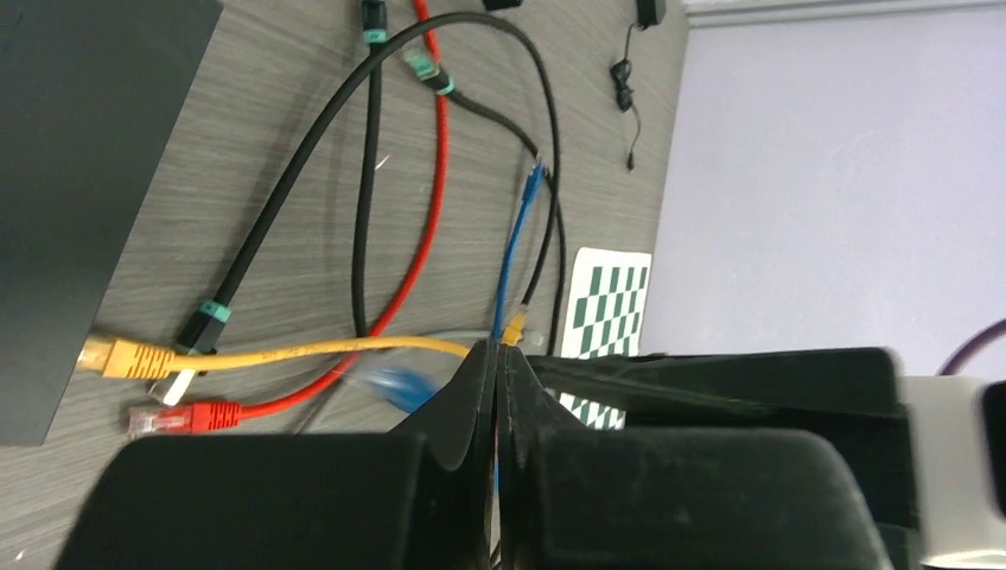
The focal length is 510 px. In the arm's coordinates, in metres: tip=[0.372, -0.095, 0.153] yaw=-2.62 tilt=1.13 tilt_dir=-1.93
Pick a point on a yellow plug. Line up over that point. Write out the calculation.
Yellow plug: pixel (515, 327)
Spot straight below the gripper: (217, 286)
Offset right in the picture ≈ 0.232 m
Offset up in the picture ≈ -0.086 m
Picture right, in the arm's axes = (cos(yaw), sin(yaw)) = (cos(-2.62), sin(-2.62)) = (-0.867, -0.498)
Picture up, in the arm's axes = (-sin(yaw), cos(yaw)) = (0.498, -0.867)
Move = offset right × picture right + offset up × picture up = 0.232 × (-0.867, -0.498) + (-0.086) × (0.498, -0.867) = (-0.244, -0.041) m
New position = tip + move = (0.372, -0.095) + (-0.244, -0.041) = (0.128, -0.136) m
Length of the move = √((-0.244)² + (-0.041)²) = 0.247 m
Lined up to begin with (within 0.02 m)? 0.247 ≥ 0.02, so no
